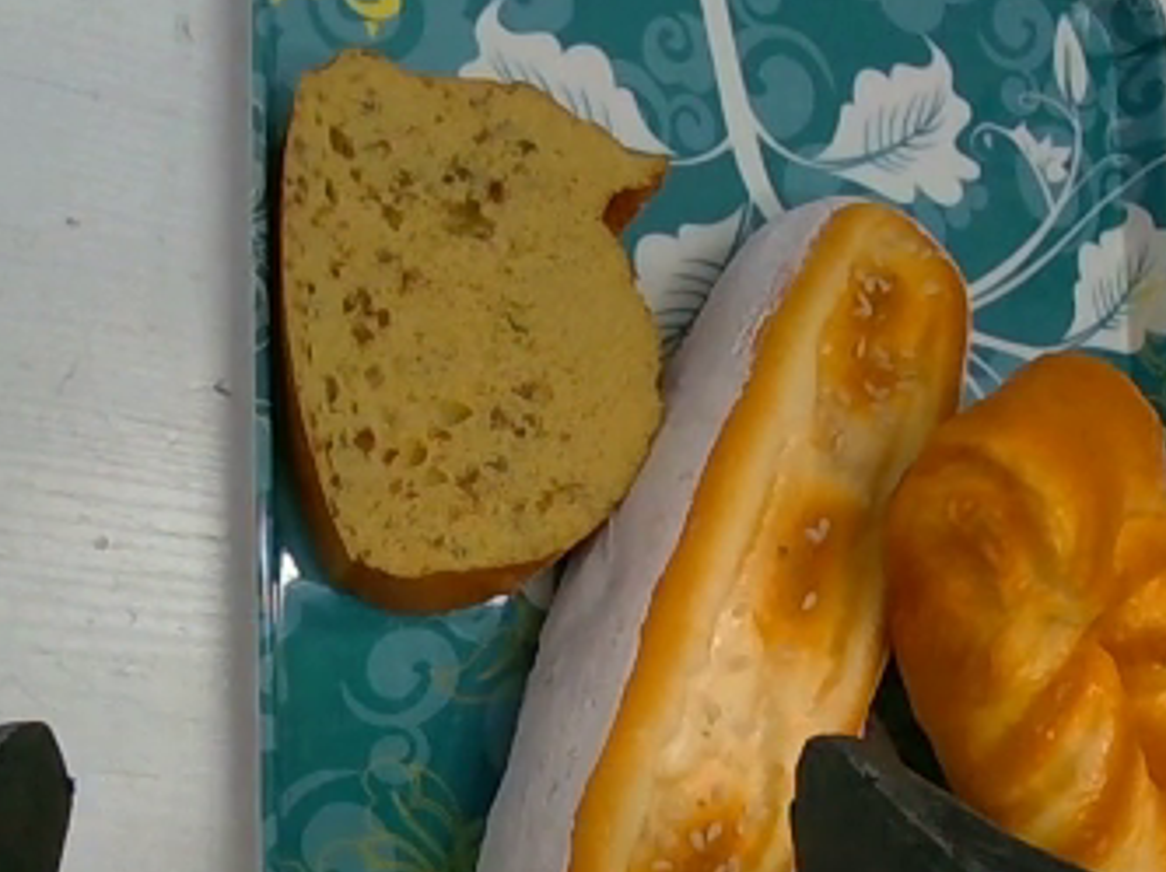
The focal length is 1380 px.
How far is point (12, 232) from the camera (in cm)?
29.1
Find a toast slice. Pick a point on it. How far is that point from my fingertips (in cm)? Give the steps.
Where the fingertips would meet: at (421, 763), depth ~ 14.9 cm
Toast slice: at (456, 334), depth ~ 29.5 cm
Ahead = object depth - fingertip depth = 29.5 - 14.9 = 14.6 cm
Right of the fingertips ~ 0.2 cm
Down from the fingertips ~ -7.5 cm
Straight-line distance = sqrt(ahead**2 + right**2 + down**2) = sqrt(14.6**2 + 0.2**2 + (-7.5)**2) = 16.4 cm
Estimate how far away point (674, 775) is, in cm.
28.5
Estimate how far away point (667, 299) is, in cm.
34.2
